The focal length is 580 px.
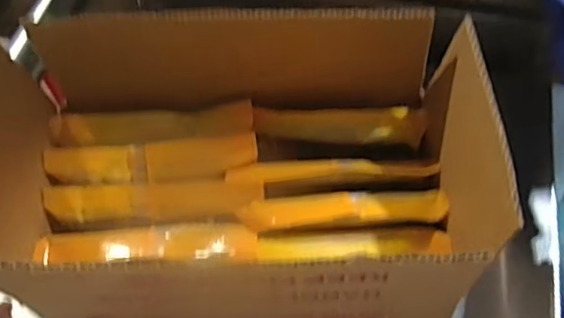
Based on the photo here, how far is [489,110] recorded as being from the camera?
0.324 m

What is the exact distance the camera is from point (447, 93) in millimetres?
385

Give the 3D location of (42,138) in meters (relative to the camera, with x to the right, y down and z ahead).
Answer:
(-0.165, -0.014, 0.423)

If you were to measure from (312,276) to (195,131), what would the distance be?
18.4cm

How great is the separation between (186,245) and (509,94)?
49.0 cm

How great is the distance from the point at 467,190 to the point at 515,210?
2.44 inches

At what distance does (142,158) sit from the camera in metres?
0.422

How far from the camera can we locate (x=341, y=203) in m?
0.386

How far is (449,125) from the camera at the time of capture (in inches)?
14.92

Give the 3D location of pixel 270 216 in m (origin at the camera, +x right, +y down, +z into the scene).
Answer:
(-0.006, 0.039, 0.387)

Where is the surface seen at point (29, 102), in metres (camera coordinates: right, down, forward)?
(-0.171, -0.038, 0.418)

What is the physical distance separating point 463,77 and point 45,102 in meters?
0.293

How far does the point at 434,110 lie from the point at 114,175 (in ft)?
0.762

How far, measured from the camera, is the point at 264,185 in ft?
1.323

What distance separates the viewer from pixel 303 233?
38.4 centimetres

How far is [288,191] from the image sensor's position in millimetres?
409

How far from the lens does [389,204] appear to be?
1.269 feet
